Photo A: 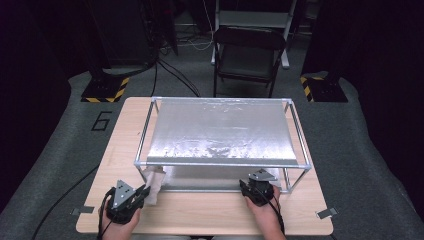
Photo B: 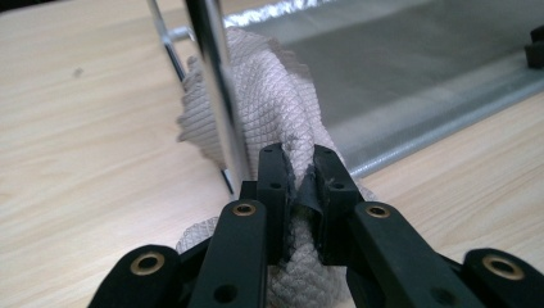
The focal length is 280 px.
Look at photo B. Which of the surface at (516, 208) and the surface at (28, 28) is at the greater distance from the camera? The surface at (28, 28), I'd say.
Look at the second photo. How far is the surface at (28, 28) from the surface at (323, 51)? Around 40.3 cm.
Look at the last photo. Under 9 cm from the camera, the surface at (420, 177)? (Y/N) N
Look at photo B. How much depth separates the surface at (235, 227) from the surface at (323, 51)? The surface at (323, 51) is 24.6 cm farther back.
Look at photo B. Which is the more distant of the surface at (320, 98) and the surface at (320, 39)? The surface at (320, 39) is more distant.
